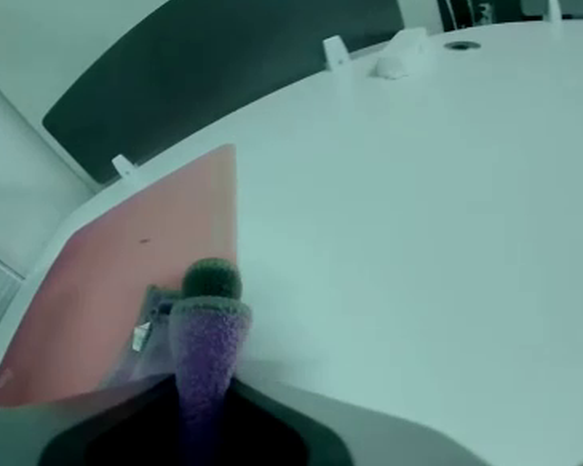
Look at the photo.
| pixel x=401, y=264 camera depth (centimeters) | 16.9 |
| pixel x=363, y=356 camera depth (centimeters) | 13.5 |
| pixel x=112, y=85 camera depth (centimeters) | 37.4 |
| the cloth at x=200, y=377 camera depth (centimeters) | 7.7 |
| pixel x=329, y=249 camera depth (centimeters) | 19.2 |
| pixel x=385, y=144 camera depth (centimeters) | 26.1 |
